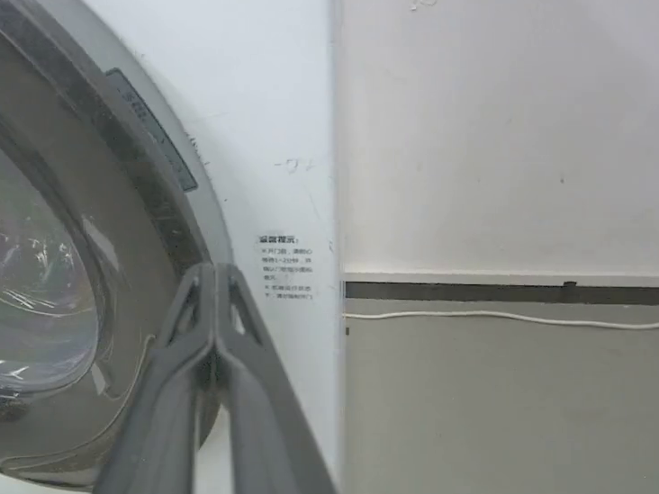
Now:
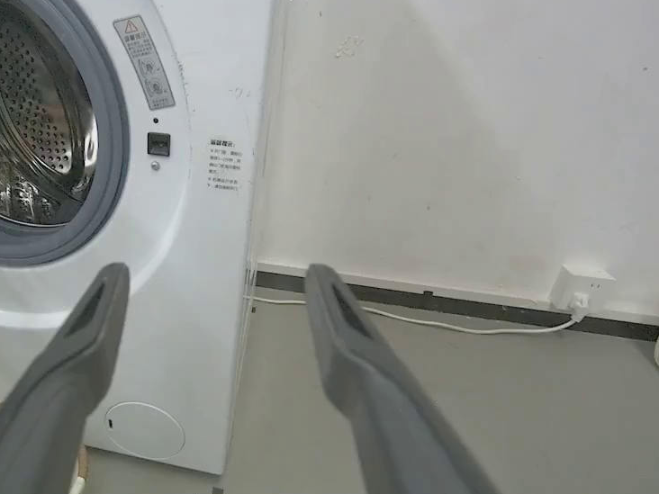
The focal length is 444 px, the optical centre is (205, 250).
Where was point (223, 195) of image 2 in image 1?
[292, 306]
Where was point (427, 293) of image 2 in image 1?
[568, 284]
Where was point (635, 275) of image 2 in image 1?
out of view
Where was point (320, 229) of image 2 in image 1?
[417, 226]
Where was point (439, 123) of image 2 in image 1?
[569, 71]
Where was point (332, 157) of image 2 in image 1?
[423, 137]
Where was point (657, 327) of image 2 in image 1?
out of view
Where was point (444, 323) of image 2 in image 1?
[595, 320]
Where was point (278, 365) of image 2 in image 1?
[388, 407]
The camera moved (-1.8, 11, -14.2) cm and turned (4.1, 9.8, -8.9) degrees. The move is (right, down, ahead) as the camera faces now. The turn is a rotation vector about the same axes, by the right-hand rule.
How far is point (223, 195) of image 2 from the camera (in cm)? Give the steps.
Match in image 1: (292, 306)
Lens distortion: small
Corrected for the turn = (292, 306) rotated by (-4.1, -9.8, 8.9) degrees = (204, 344)
Parallax in y = 344 - 195 = 149 px
Pixels from centre = 344 - 250 = 94 px
Depth = (focal length * move down - pixels from centre * move ahead) / parallax = (444 * 11 - 94 * (-14.2)) / 149 = (4884 - (-1334.8)) / 149 = 6218.8 / 149 = 41.7 cm
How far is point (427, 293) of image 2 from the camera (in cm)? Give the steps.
Match in image 1: (568, 284)
Lens distortion: too large to triangulate
Estimated depth ≈ 100.5 cm
